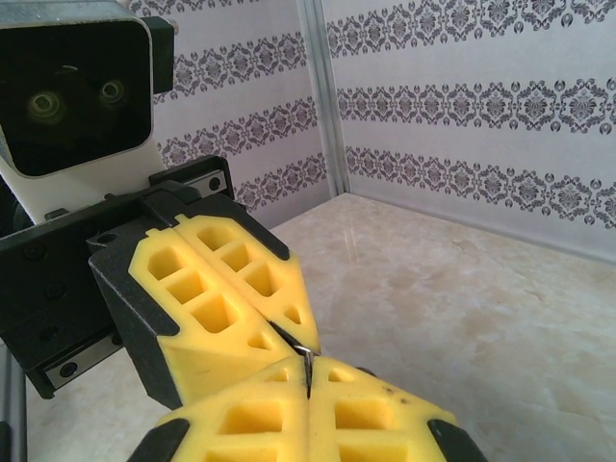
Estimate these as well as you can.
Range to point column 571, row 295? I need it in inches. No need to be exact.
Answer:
Around 19 in.
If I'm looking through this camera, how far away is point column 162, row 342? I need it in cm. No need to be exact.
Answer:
Around 10 cm.
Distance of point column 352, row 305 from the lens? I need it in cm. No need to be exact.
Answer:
Around 55 cm.
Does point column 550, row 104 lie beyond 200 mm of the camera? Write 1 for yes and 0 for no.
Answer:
1
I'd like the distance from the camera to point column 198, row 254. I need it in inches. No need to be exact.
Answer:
Around 5 in.
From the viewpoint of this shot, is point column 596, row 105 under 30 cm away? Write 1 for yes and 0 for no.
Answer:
0
